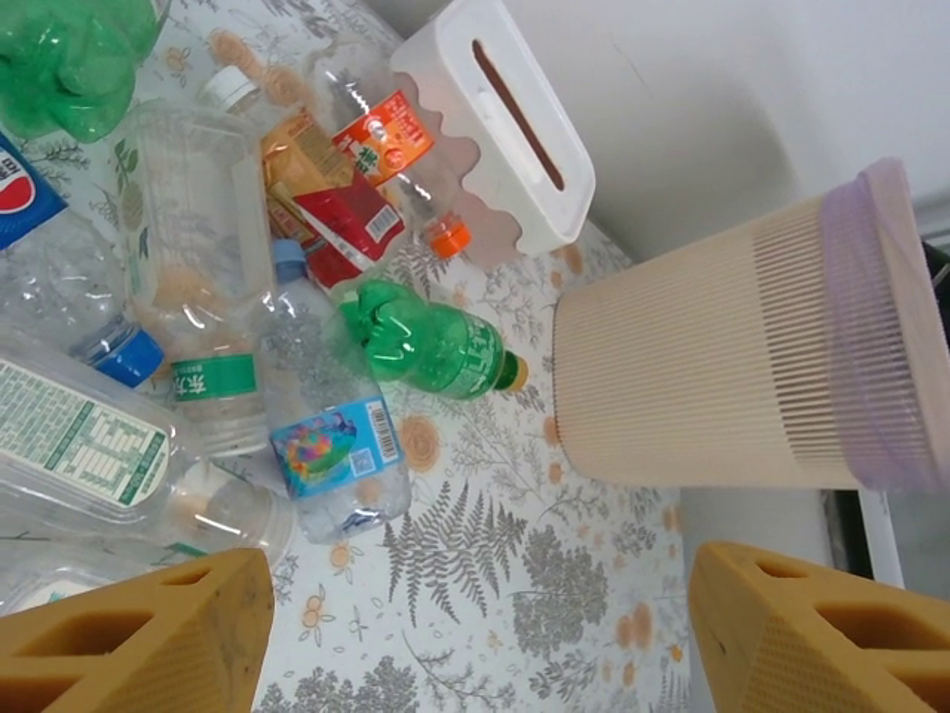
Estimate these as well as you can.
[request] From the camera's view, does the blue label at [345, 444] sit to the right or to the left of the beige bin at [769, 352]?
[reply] Left.
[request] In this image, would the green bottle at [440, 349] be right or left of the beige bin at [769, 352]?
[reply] Left.
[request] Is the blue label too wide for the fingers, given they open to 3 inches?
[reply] No.
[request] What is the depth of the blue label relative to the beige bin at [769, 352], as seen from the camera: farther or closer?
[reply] Closer.
